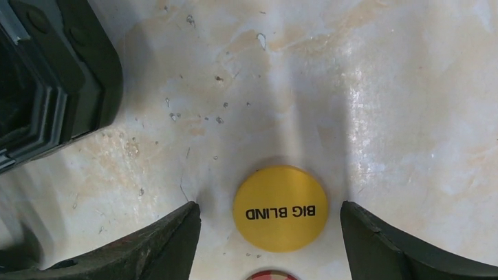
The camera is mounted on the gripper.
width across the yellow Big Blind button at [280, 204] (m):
0.047
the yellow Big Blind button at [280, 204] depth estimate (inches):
5.8
